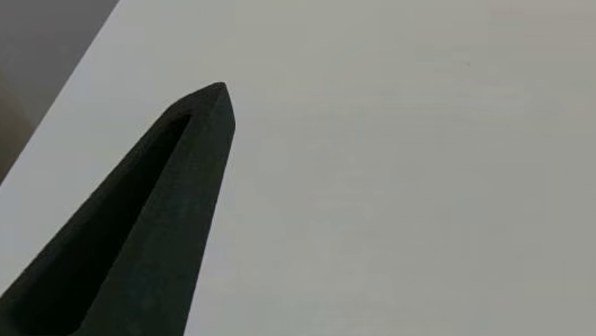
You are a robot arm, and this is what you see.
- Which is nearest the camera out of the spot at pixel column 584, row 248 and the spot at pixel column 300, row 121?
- the spot at pixel column 584, row 248
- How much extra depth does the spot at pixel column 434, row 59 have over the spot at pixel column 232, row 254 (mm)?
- about 71 mm
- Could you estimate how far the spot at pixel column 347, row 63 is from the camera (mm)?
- about 424 mm
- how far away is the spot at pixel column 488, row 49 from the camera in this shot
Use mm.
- about 414 mm
